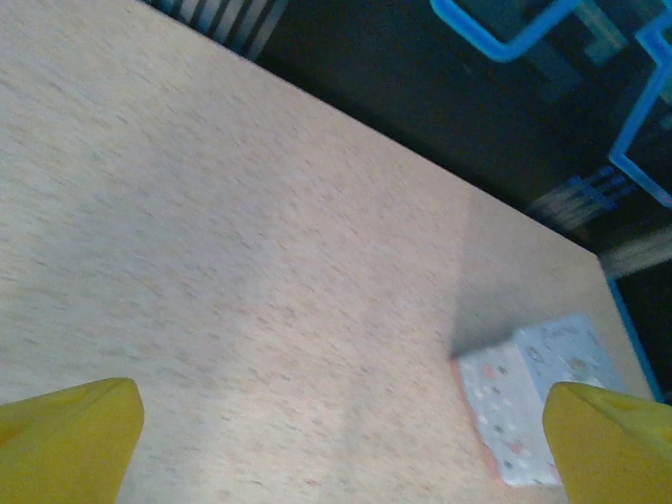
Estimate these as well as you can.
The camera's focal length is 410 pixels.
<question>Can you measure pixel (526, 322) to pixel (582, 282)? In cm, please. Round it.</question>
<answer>24 centimetres.</answer>
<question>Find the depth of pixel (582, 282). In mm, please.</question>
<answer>691 millimetres.</answer>
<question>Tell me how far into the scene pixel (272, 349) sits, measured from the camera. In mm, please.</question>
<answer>298 millimetres.</answer>
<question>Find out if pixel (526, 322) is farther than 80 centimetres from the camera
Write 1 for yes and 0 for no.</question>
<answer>0</answer>
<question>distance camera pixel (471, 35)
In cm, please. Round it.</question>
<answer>43 centimetres.</answer>
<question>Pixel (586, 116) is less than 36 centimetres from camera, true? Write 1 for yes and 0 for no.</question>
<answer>0</answer>
